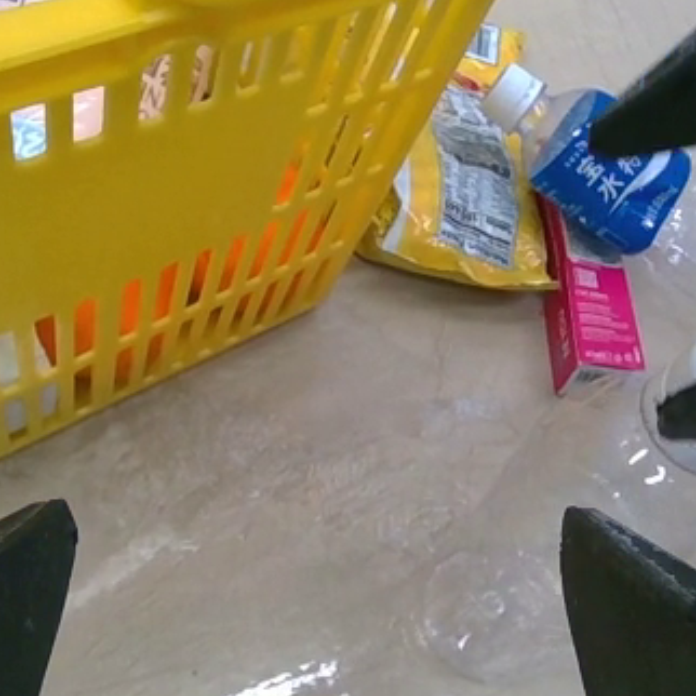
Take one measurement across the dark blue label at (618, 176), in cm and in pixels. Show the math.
Real span ≈ 7.6 cm
Opposite edges: (553, 133), (670, 211)
Span in the image = √((670 - 553)² + (211 - 133)²) = 141 px
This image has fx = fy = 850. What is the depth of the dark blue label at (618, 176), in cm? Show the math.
Depth = focal length × real span / span in the image = 850 × 7.6 / 141 = 45.8 cm
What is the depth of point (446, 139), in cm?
48.7
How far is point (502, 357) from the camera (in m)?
0.450
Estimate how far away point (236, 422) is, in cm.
39.7
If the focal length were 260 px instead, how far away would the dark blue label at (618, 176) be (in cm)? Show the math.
Depth = focal length × real span / span in the image = 260 × 7.6 / 141 = 14.0 cm
